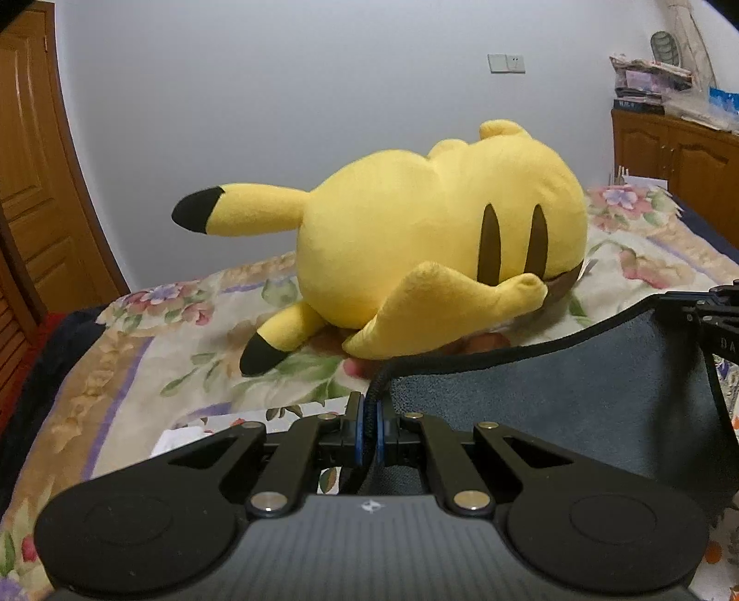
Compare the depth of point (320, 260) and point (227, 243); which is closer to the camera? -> Looks like point (320, 260).
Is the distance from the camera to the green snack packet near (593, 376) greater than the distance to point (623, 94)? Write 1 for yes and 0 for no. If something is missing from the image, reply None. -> None
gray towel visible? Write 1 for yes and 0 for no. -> 1
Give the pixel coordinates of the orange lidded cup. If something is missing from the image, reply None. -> None
